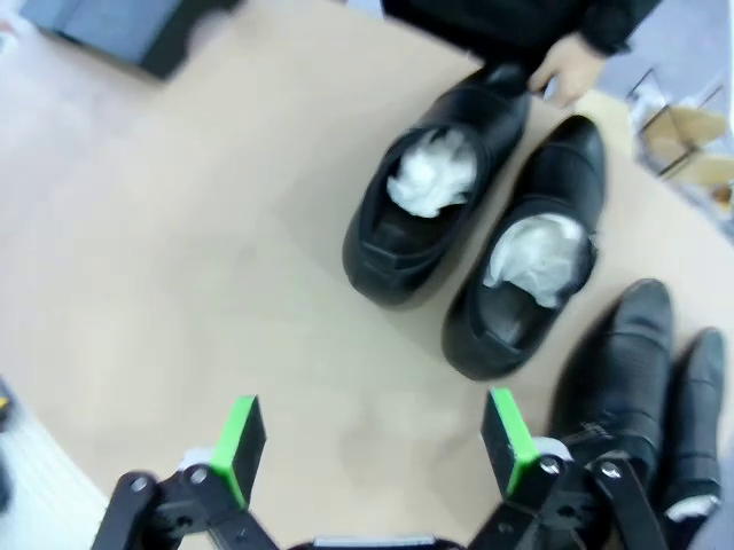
Operator: Tell me the distance from the camera to the surface at (x=56, y=72). Give it in centimetres.
Robot: 42.6
Operator: I'm trying to figure out if the surface at (x=505, y=342) or the surface at (x=262, y=519) is closer to the camera. Which?
Robot: surface at (x=505, y=342)
Operator: Please report the distance between the lens and the surface at (x=512, y=194). Give it in centimetres.
Robot: 34.6
Operator: the depth at the surface at (x=696, y=320), in centimetres?
Robot: 33.0
Operator: Looking at this photo, what's the depth of the surface at (x=91, y=441), in centimetres?
Robot: 33.1
